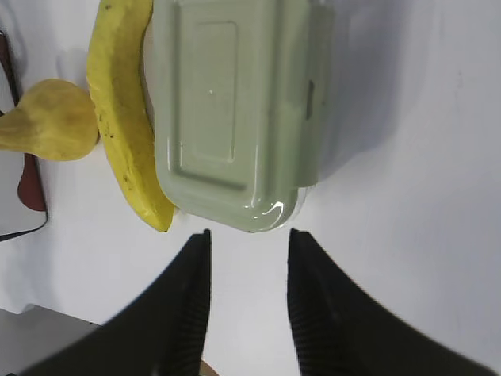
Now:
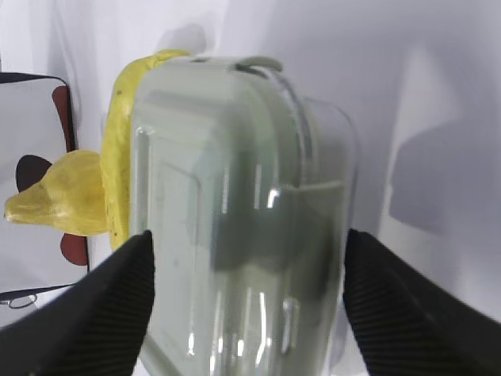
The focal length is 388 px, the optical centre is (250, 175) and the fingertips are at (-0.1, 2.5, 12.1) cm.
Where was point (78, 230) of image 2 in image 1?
[58, 152]
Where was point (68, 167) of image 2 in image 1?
[45, 91]
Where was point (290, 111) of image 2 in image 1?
out of view
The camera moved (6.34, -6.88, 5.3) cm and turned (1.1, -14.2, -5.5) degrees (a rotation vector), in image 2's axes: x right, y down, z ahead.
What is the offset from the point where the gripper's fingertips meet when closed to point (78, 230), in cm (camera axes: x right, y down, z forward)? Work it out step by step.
Same point in image 1: (58, 152)
Lens distortion: small
Without the rotation = (58, 152) rotated by (-1.1, 14.2, 5.5) degrees = (169, 149)
Disparity in x = 169 - 78 = 91 px
Pixels from centre = 169 - 250 = -81 px
Depth = (focal length * move right - pixels from centre * move ahead) / disparity = (388 * 6.34 - (-81) * 5.3) / 91 = (2459.92 - (-429.3)) / 91 = 2889.22 / 91 = 31.7 cm
Right of the camera = (x - centre x) * depth / focal length = (78 - 250) * 31.7 / 388 = -14.1 cm
Down from the camera = (y - centre y) * depth / focal length = (230 - 175) * 31.7 / 388 = 4.5 cm
From the fingertips = (right, down, depth) - fingertips = (-14.1, 4.5, 31.7) - (-0.1, 2.5, 12.1) = (-14.0, 2.0, 19.6) cm
Between the fingers? no
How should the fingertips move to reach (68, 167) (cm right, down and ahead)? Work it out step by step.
Same point in image 1: (45, 91)
Lens distortion: small
Without the rotation = (45, 91) rotated by (-1.1, 14.2, 5.5) degrees = (164, 93)
Disparity in x = 164 - 68 = 96 px
Pixels from centre = 164 - 250 = -86 px
Depth = (focal length * move right - pixels from centre * move ahead) / disparity = (388 * 6.34 - (-86) * 5.3) / 96 = (2459.92 - (-455.8)) / 96 = 2915.72 / 96 = 30.4 cm
Right of the camera ~ -14.1 cm
Down from the camera ~ -0.6 cm
From the fingertips = (right, down, depth) - fingertips = (-14.1, -0.6, 30.4) - (-0.1, 2.5, 12.1) = (-14.0, -3.1, 18.3) cm
Between the fingers? no
